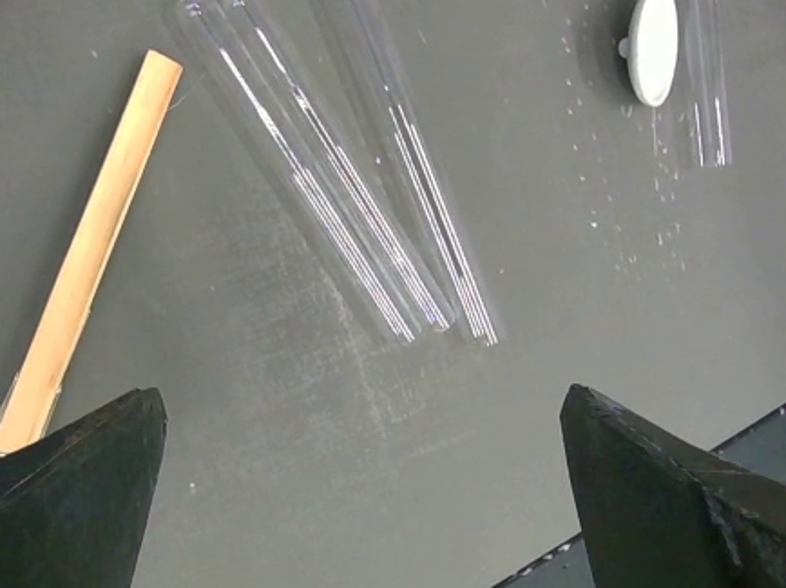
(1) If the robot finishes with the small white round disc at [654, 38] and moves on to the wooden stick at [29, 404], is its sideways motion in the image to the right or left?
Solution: Left
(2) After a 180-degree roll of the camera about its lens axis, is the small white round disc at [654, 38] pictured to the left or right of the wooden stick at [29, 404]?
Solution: Left
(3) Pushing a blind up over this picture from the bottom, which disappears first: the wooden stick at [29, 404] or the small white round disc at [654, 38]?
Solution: The wooden stick
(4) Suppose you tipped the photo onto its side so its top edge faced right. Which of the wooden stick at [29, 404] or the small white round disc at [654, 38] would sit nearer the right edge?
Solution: The small white round disc
